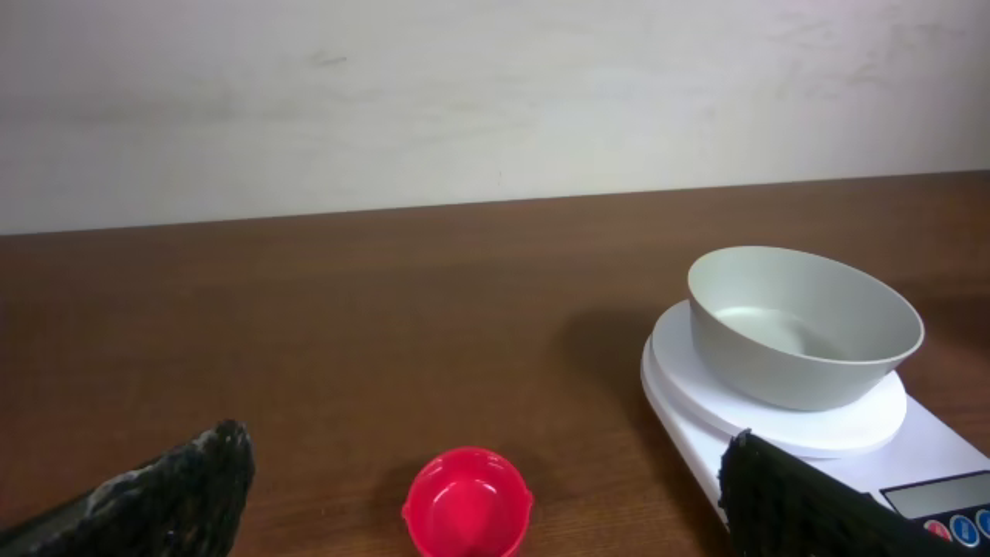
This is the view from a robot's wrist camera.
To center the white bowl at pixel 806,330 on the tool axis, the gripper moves 8.0 in right and 4.0 in down.
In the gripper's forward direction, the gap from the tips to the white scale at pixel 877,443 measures 5.0 in.
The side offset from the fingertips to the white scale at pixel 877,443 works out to 8.0 in right.
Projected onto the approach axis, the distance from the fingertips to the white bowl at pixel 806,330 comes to 8.2 in.
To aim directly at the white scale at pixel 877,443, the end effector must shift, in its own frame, down.
